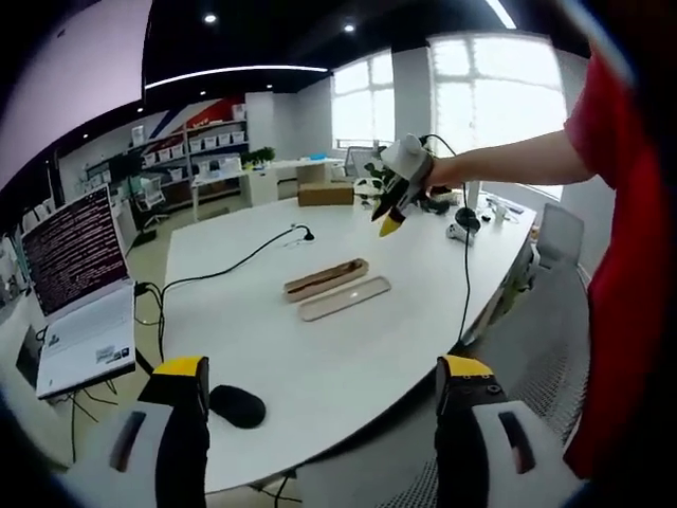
Which one is closer to the lens, the spot at (x=251, y=346) or the spot at (x=225, y=167), in this image?
The spot at (x=251, y=346).
Distance, the spot at (x=183, y=144) to the spot at (x=186, y=113)?
Approx. 70cm.
Tell me which of the spot at (x=281, y=83) and the spot at (x=186, y=113) is more distant from the lens.
The spot at (x=281, y=83).
Which has the larger depth value, the spot at (x=167, y=202) or the spot at (x=282, y=442)?
The spot at (x=167, y=202).
Is the spot at (x=183, y=144) less than 150cm from the camera? Yes or no?
No.
